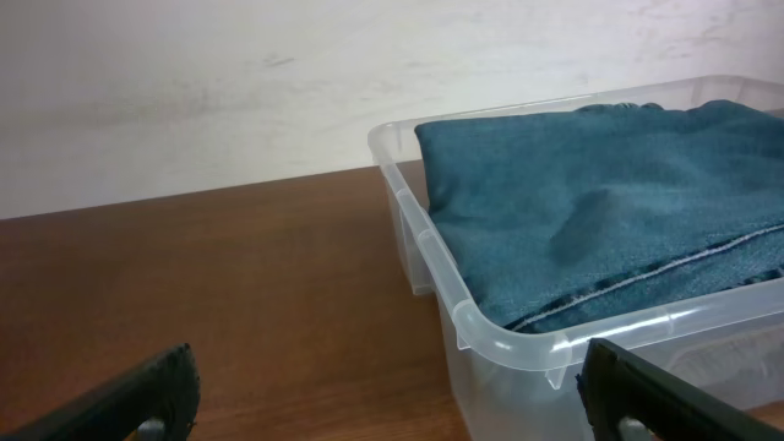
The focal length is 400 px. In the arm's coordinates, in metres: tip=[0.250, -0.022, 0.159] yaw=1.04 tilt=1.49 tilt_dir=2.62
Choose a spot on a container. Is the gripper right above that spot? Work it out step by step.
Container: at (719, 354)
Where the gripper would land: below the picture
Gap right in the picture ≈ 0.155 m
Gap up in the picture ≈ 0.069 m
Picture right, in the arm's axes = (cos(yaw), sin(yaw)) = (cos(1.04), sin(1.04)) = (0.506, 0.862)
Picture up, in the arm's axes = (-sin(yaw), cos(yaw)) = (-0.862, 0.506)
Move = gap right × picture right + gap up × picture up = 0.155 × (0.506, 0.862) + 0.069 × (-0.862, 0.506) = (0.019, 0.169) m
Goal = tip + move = (0.250, -0.022) + (0.019, 0.169) = (0.269, 0.147) m
Length of the move = √(0.019² + 0.169²) = 0.170 m
Lined up (within 0.02 m)? 0.170 ≥ 0.02, so no
